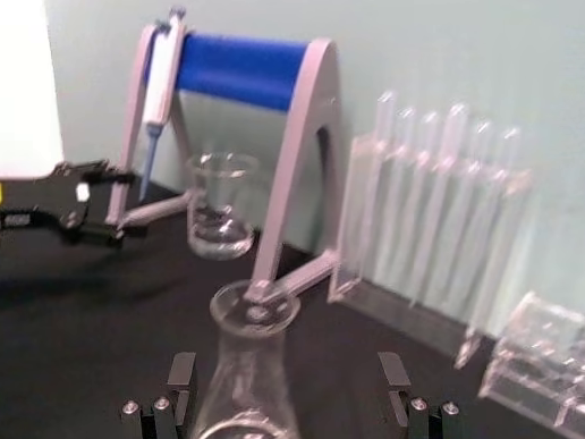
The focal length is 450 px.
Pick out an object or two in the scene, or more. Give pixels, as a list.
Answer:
- flask [243, 388]

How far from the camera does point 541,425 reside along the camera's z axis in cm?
36.9

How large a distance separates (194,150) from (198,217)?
213 mm

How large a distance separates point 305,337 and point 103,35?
70.0 centimetres

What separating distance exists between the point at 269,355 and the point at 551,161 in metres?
0.316

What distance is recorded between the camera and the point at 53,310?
43.9 centimetres

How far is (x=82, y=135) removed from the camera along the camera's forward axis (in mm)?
992

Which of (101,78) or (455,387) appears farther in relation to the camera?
(101,78)

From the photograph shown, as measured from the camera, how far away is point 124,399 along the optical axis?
1.133ft

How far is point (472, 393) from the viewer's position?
39.6cm

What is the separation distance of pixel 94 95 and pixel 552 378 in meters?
0.902

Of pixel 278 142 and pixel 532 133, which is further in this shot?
pixel 278 142

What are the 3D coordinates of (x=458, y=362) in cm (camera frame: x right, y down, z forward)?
(15.5, 13.4, 42.5)

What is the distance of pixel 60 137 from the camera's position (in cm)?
106.9

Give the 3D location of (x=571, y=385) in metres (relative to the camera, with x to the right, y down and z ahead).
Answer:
(0.246, 0.146, 0.403)

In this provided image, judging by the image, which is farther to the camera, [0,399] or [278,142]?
[278,142]

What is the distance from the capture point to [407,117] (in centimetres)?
41.9

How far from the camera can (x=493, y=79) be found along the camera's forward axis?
413 millimetres
